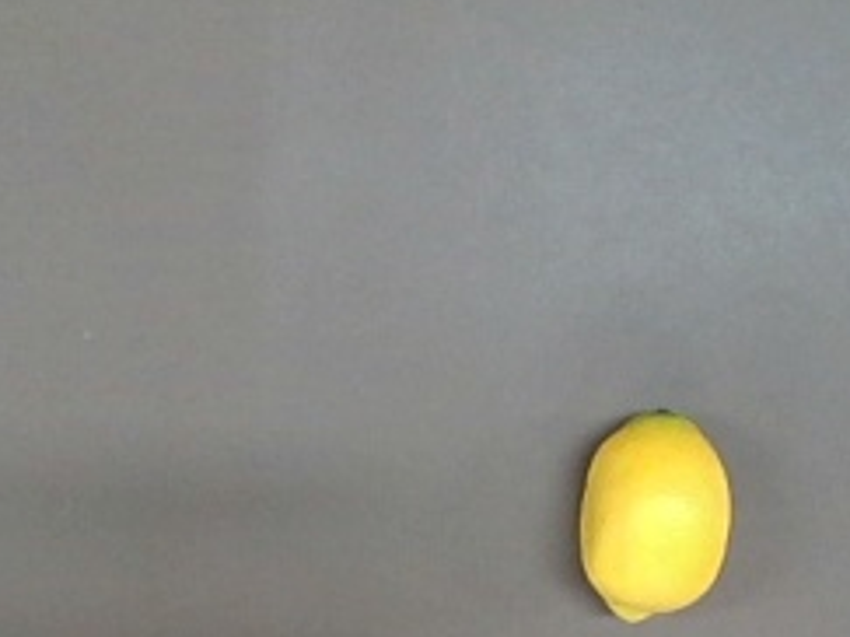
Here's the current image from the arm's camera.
**To put the lemon dead centre, is aiming the camera a bit more to the left the correct fix?
[A] yes
[B] no**
B

**Scanning sideways across the image, starting from which edge, left or right, would the lemon turn up sooner?
[A] right
[B] left**
A

